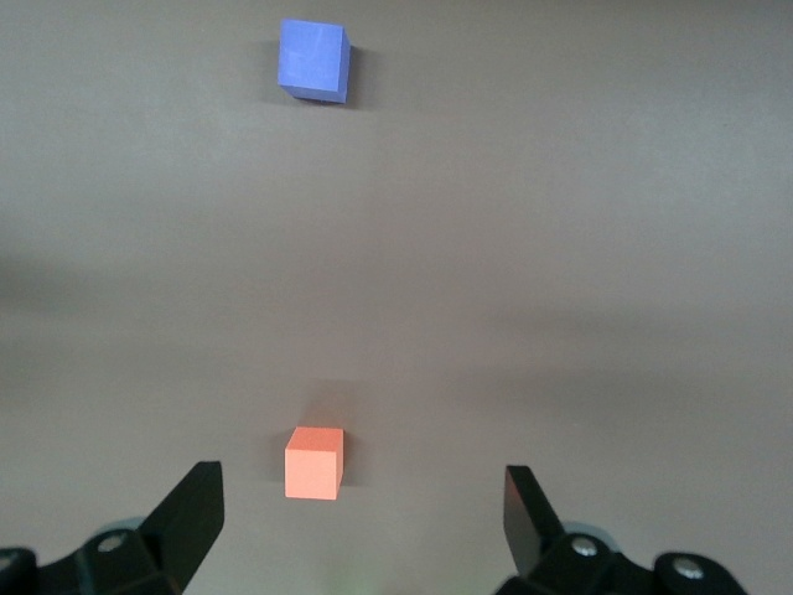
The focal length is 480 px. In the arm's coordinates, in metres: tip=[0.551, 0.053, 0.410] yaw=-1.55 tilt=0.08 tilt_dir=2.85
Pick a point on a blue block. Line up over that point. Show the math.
Blue block: pixel (315, 48)
Where the gripper would land: (395, 284)
Gap right in the image ≈ -0.071 m
Gap up in the image ≈ 0.242 m
Image right, in the arm's axes = (cos(yaw), sin(yaw)) = (cos(-1.55), sin(-1.55)) = (0.021, -1.000)
Image up, in the arm's axes = (-sin(yaw), cos(yaw)) = (1.000, 0.021)
Move = gap right × image right + gap up × image up = -0.071 × (0.021, -1.000) + 0.242 × (1.000, 0.021) = (0.241, 0.076) m
New position = tip + move = (0.551, 0.053) + (0.241, 0.076) = (0.792, 0.129) m
Distance to move = √(0.241² + 0.076²) = 0.253 m
Lined up before the move (within 0.02 m)? 0.253 ≥ 0.02, so no
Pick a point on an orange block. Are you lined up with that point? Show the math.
Orange block: pixel (315, 449)
Where the gripper would land: (395, 284)
Gap right in the image ≈ -0.096 m
Gap up in the image ≈ -0.189 m
Image right, in the arm's axes = (cos(yaw), sin(yaw)) = (cos(-1.55), sin(-1.55)) = (0.021, -1.000)
Image up, in the arm's axes = (-sin(yaw), cos(yaw)) = (1.000, 0.021)
Move = gap right × image right + gap up × image up = -0.096 × (0.021, -1.000) + (-0.189) × (1.000, 0.021) = (-0.191, 0.092) m
New position = tip + move = (0.551, 0.053) + (-0.191, 0.092) = (0.360, 0.145) m
Distance to move = √((-0.191)² + 0.092²) = 0.212 m
Lined up (within 0.02 m)? 0.212 ≥ 0.02, so no
